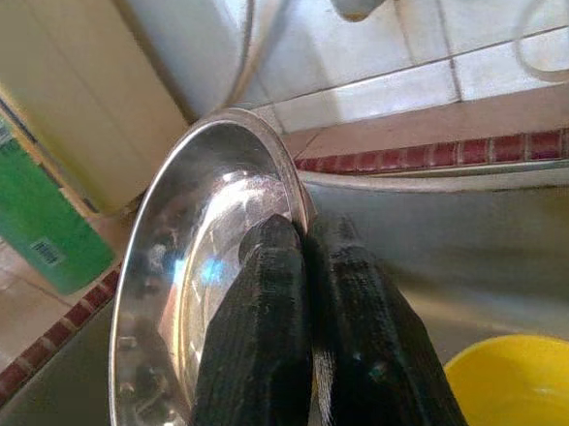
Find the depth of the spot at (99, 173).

383 millimetres

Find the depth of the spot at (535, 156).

223 millimetres

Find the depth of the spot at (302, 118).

408 millimetres

